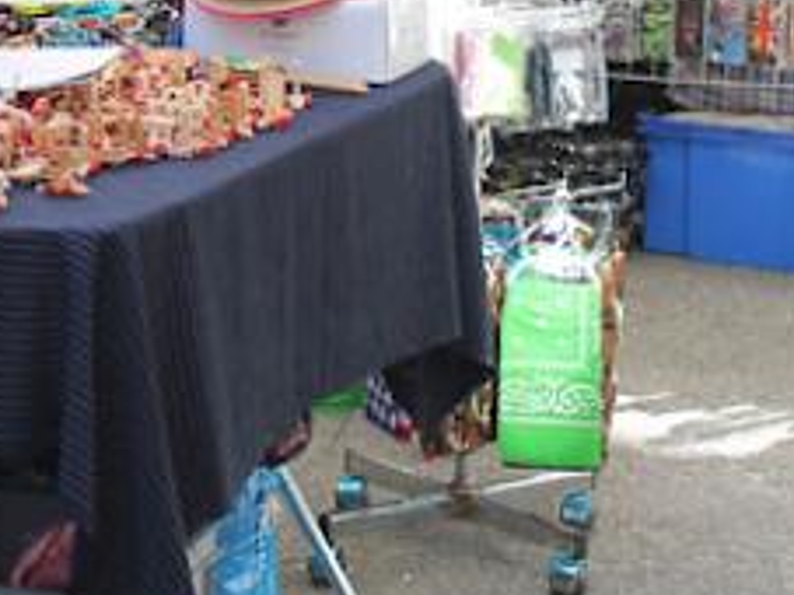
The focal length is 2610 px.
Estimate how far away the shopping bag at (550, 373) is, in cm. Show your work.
Endpoints: (550, 246), (550, 470)
True size: about 38.6 cm
Size in pixels = 470 - 246 = 224 px
Distance from the camera = focal length * true size / size in pixels = 2610 * 38.6 / 224 = 449.8 cm
